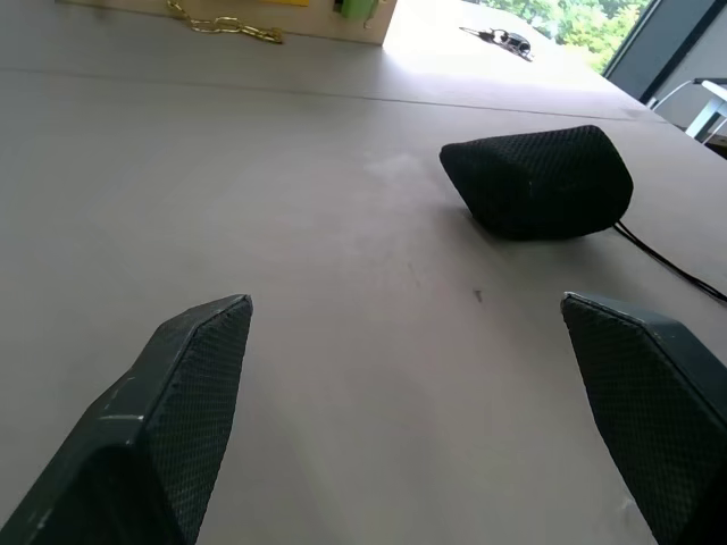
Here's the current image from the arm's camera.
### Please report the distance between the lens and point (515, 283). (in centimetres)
24.8

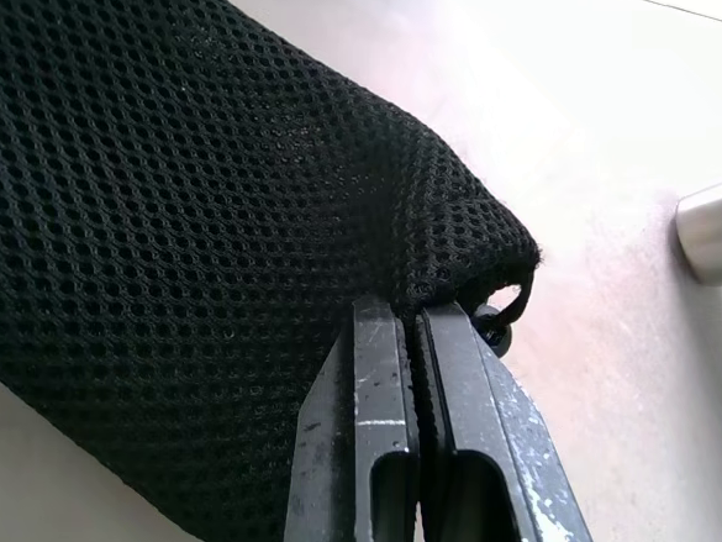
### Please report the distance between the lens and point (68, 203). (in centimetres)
9.3

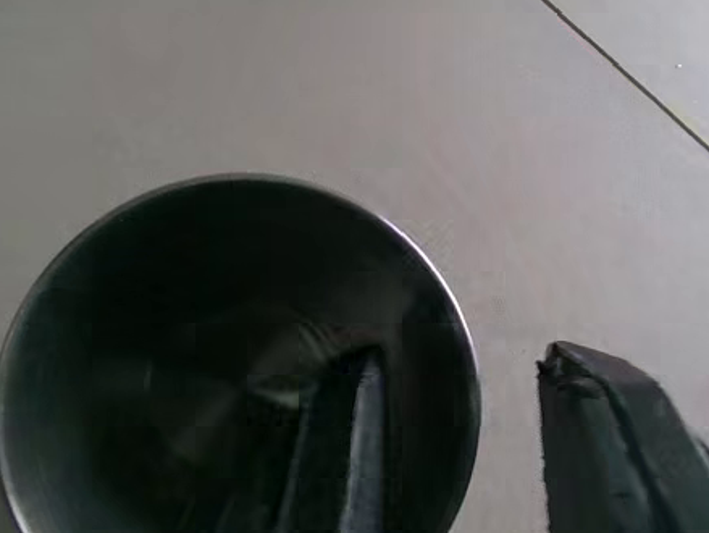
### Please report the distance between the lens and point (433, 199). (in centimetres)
18.3

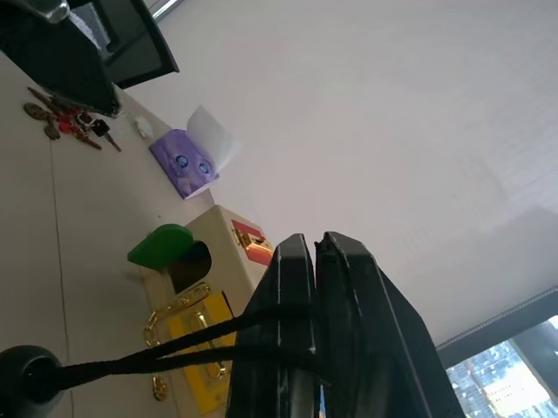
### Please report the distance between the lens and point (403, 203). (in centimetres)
77.3

